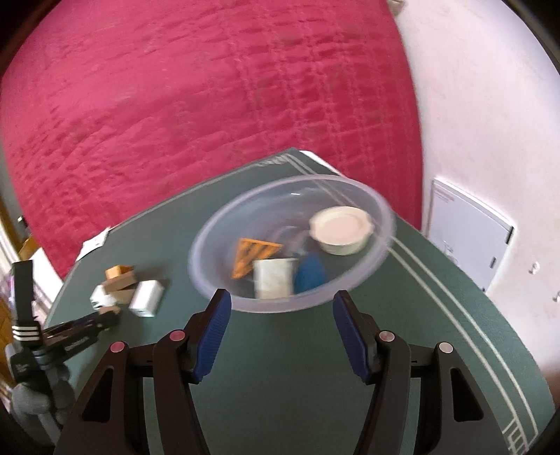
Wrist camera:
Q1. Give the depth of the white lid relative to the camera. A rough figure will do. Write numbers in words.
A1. Twenty-one centimetres.

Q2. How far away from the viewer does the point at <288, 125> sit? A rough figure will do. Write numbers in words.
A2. Fifty-six centimetres.

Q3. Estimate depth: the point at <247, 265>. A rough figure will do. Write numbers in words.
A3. Twenty-one centimetres.

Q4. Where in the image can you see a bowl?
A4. <210, 280>

